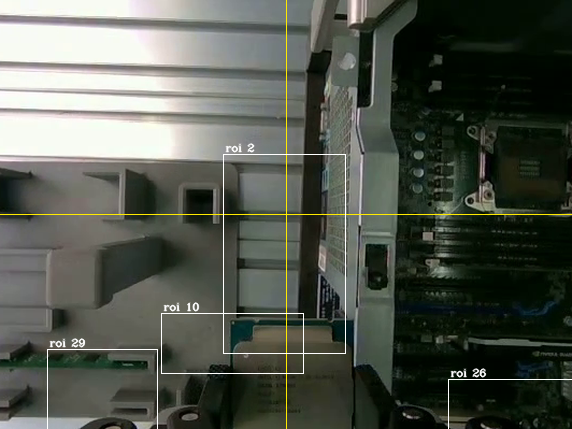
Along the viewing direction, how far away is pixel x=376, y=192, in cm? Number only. 18.7
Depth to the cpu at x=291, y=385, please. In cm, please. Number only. 14.5
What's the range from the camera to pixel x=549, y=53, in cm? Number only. 33.8
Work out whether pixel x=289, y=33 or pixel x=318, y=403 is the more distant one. pixel x=289, y=33
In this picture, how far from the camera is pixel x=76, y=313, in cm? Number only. 34.5
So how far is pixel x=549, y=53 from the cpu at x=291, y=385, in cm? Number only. 34.1
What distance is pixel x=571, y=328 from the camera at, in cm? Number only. 34.2
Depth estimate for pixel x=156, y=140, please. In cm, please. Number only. 35.3
